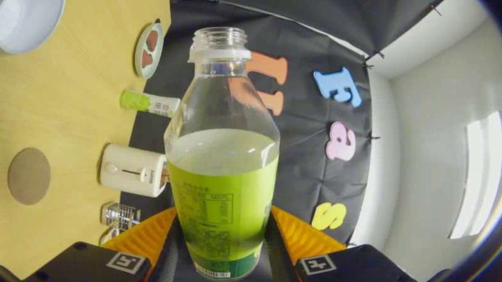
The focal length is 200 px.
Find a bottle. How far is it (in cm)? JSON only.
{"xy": [223, 134], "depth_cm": 9.1}
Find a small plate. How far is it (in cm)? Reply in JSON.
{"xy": [151, 42], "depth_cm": 66.0}
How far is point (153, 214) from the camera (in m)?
0.71
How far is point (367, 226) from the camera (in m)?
1.04
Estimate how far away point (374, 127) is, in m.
1.15
